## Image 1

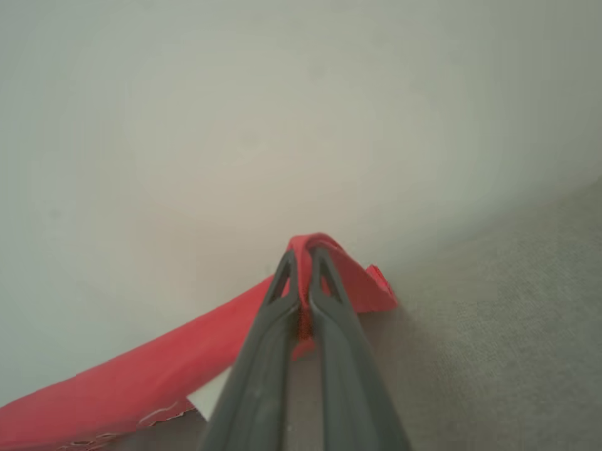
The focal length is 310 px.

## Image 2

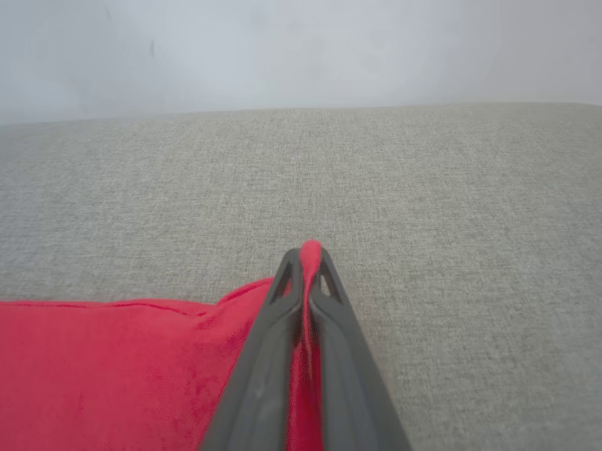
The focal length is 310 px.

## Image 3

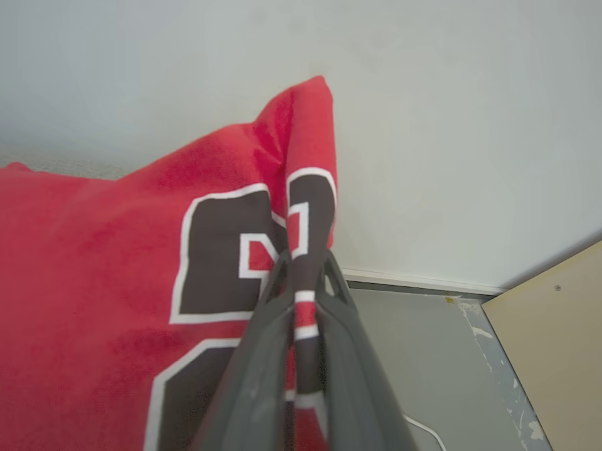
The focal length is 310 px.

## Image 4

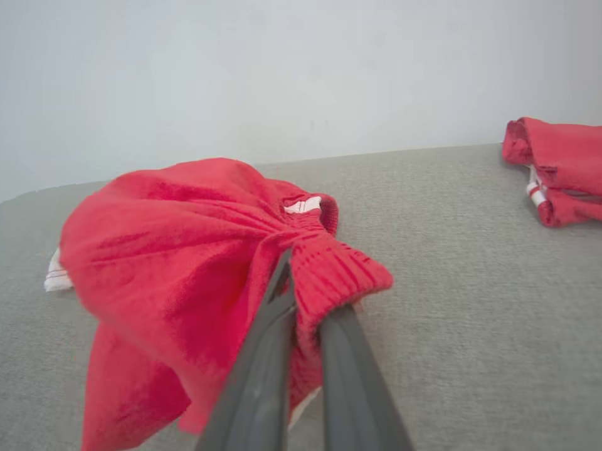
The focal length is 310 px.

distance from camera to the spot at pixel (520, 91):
0.441 meters
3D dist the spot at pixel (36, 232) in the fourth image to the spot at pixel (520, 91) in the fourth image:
0.674 meters
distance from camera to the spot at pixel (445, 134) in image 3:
0.378 meters
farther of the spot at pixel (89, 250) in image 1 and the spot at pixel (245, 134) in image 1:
the spot at pixel (89, 250) in image 1
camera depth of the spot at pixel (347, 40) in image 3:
0.288 meters
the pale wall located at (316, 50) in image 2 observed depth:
0.345 meters
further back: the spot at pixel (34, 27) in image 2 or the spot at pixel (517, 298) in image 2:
the spot at pixel (34, 27) in image 2
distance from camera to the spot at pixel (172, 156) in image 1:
0.373 meters
